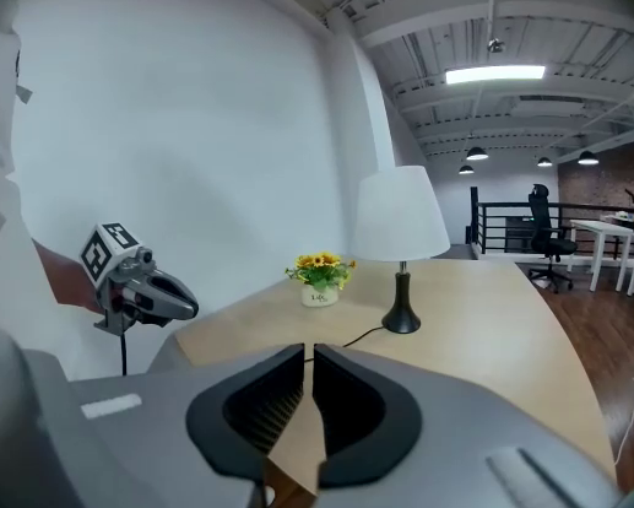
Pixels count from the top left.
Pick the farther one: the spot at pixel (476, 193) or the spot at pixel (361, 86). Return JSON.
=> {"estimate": "spot at pixel (476, 193)"}
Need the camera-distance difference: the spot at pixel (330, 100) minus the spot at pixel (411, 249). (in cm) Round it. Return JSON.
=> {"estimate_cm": 87}
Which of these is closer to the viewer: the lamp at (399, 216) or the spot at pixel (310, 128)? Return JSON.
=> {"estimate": "lamp at (399, 216)"}
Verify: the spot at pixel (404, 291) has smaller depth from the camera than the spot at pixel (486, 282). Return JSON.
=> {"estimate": true}
